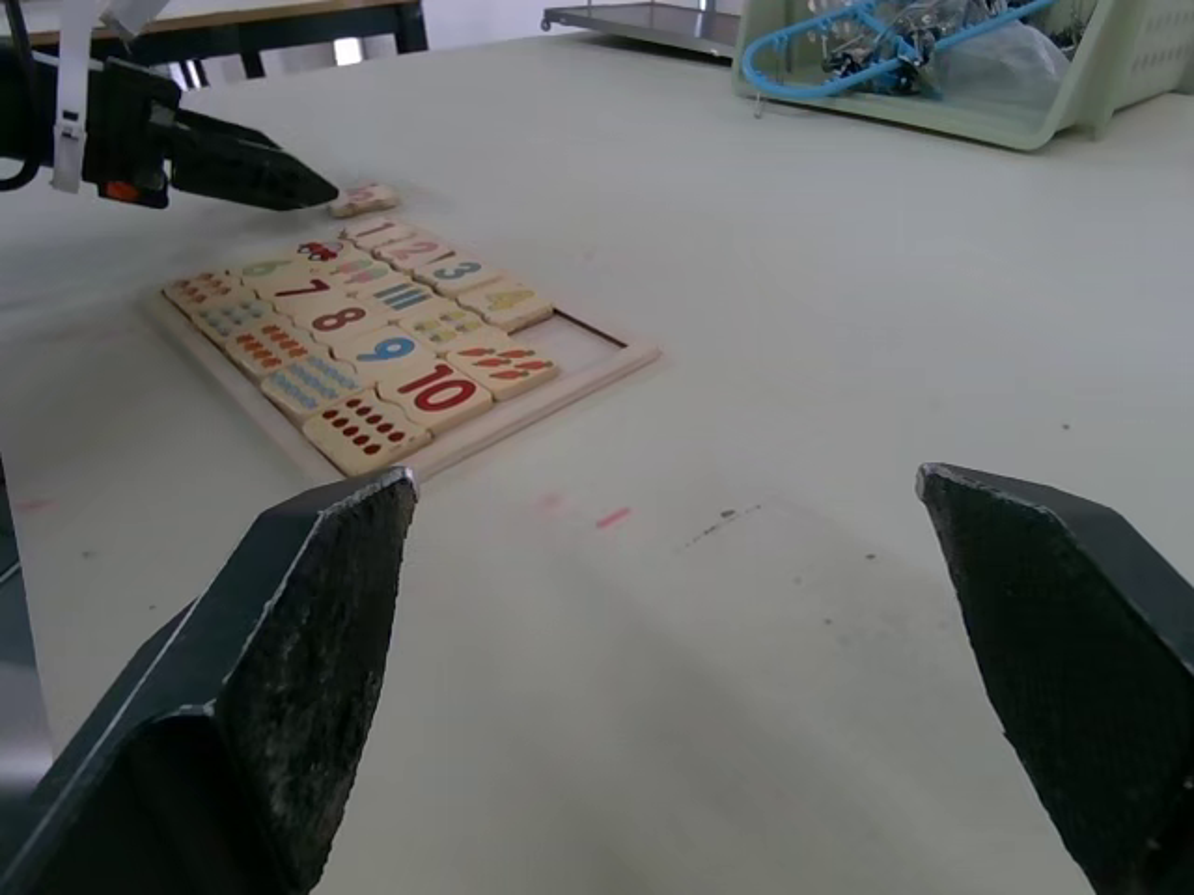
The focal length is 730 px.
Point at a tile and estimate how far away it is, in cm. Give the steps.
Pixel: (362, 433)
Endpoints: (324, 455), (401, 413)
Span in the image = √((401 - 324)² + (455 - 413)²) = 88 px
Physical span ≈ 2.7 cm
Distance = focal length × physical span / span in the image = 730 × 2.7 / 88 = 22.4 cm
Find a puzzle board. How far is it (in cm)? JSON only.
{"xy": [375, 345], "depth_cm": 27.3}
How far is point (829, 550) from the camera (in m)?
0.189
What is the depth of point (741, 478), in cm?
21.4
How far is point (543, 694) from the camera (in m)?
0.158
